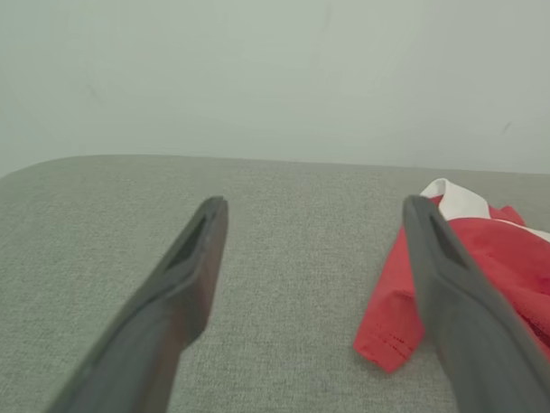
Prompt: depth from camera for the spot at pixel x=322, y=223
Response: 34.7 cm

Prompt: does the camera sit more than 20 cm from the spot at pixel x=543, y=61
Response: yes

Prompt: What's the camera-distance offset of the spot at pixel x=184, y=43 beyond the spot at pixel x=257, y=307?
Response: 30.8 cm

